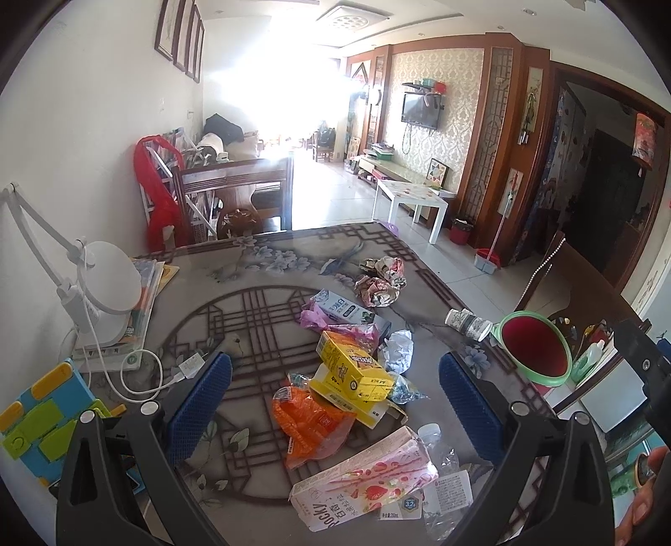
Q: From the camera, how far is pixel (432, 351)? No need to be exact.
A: It's 45 cm away.
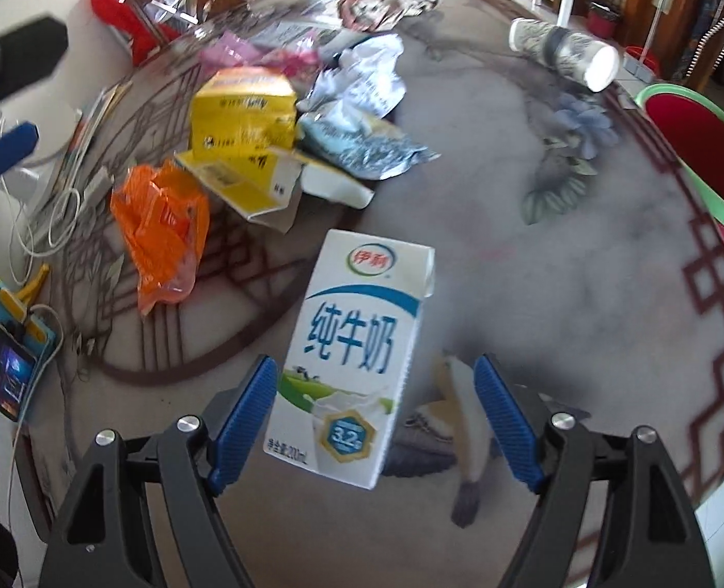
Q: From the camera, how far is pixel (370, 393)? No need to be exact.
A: It's 12 cm away.
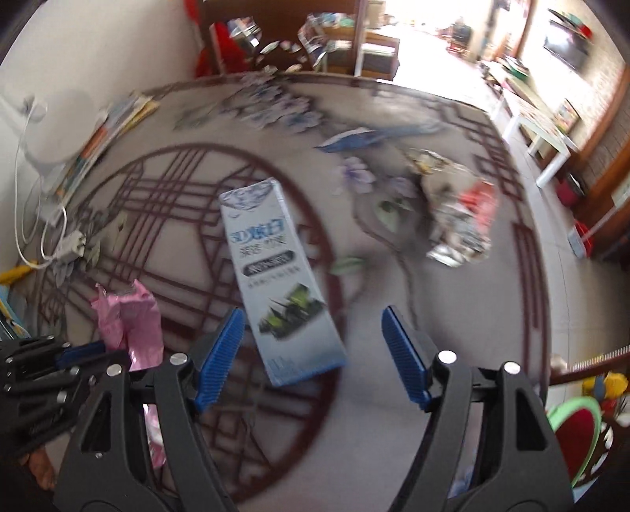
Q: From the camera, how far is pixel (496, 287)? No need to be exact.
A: It's 18 cm away.
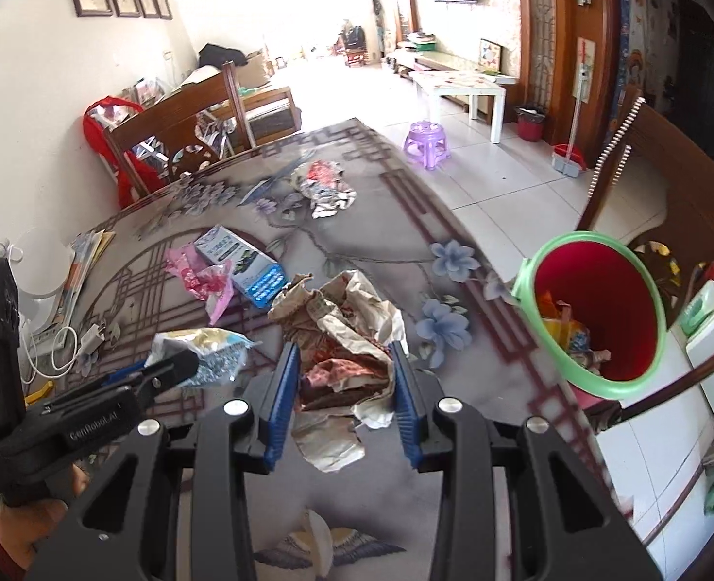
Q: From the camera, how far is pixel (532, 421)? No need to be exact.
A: It's 7 cm away.
